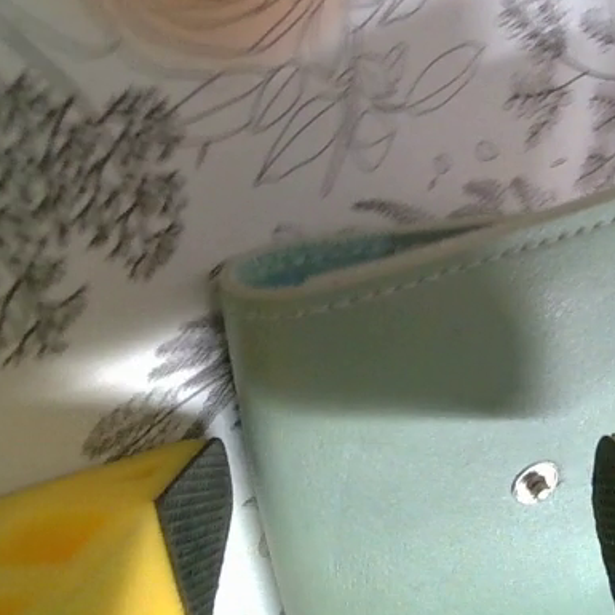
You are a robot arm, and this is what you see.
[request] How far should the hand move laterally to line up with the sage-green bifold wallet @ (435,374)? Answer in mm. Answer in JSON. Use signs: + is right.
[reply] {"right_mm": 3}
